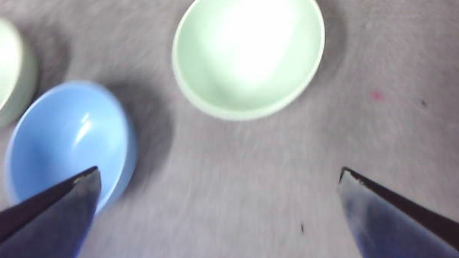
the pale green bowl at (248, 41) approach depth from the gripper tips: 24.6 cm.
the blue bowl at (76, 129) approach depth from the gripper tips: 23.8 cm.
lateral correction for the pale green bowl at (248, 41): Right.
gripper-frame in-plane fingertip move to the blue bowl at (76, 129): Left: 16.3 cm and down: 8.8 cm.
